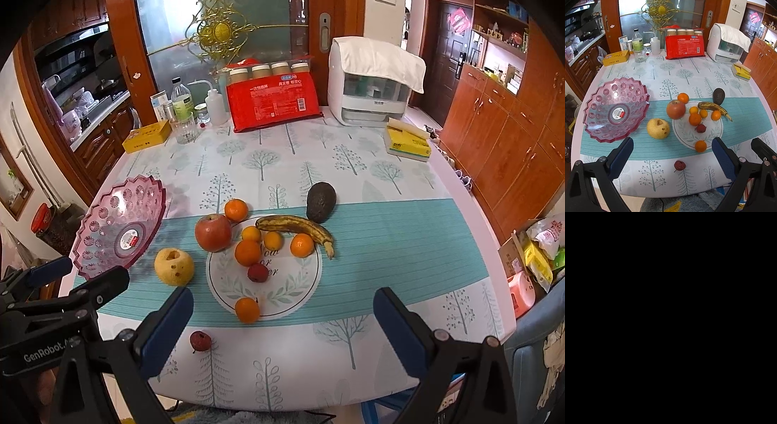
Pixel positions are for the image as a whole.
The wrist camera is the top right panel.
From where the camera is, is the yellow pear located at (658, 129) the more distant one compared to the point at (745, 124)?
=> nope
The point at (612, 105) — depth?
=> about 379 mm
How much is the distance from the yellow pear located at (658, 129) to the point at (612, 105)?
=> about 247 mm
